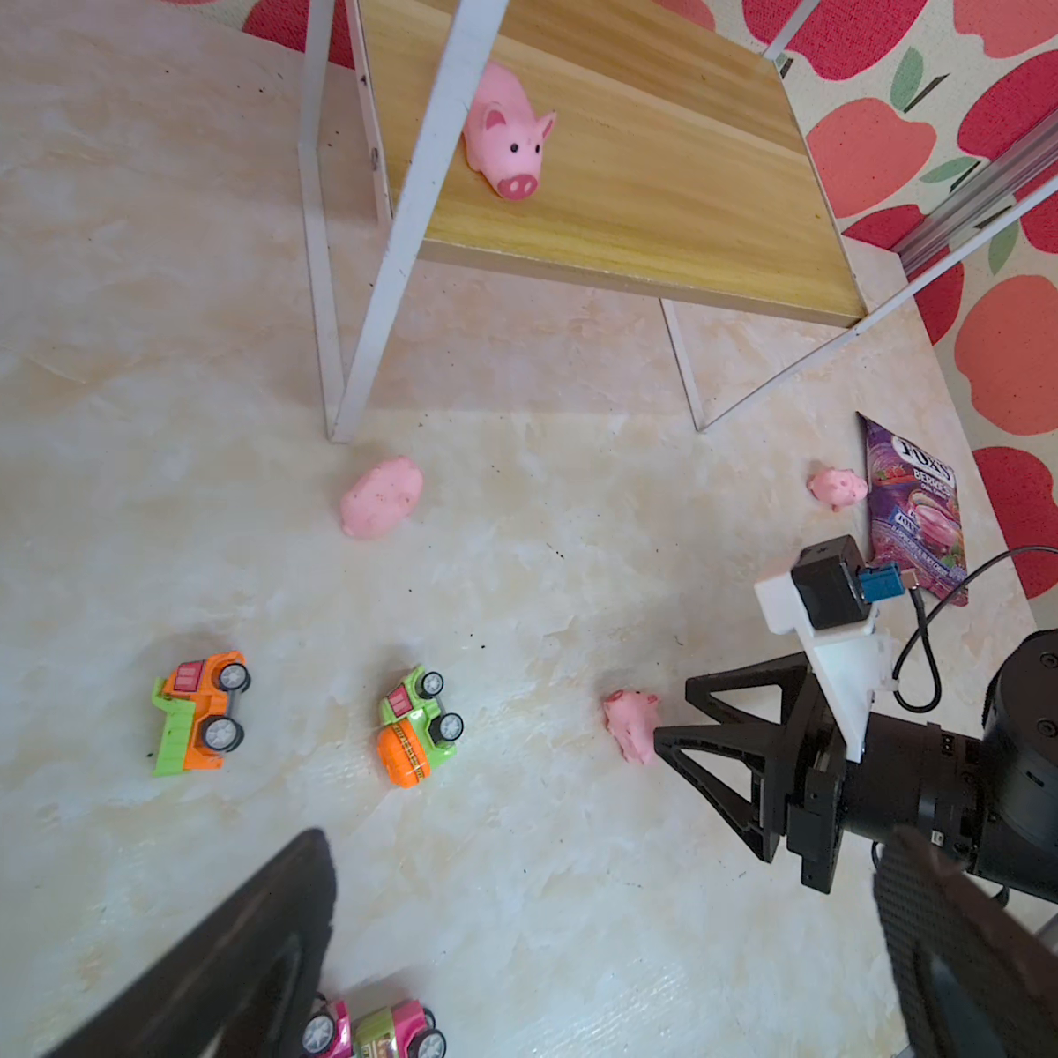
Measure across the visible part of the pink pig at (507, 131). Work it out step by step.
Real size: about 4.0 cm
Edge pixels: (493, 186), (520, 83)
Size in the image = sqrt((520 - 493)^2 + (186 - 83)^2) = 106 px
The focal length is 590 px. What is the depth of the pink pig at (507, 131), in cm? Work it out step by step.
Depth = focal length * real size / size in the image = 590 * 4.0 / 106 = 22.3 cm
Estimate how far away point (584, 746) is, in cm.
36.1
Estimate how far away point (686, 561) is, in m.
0.448
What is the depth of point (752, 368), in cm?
56.7
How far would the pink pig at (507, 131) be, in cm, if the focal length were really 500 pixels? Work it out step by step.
Depth = focal length * real size / size in the image = 500 * 4.0 / 106 = 18.9 cm
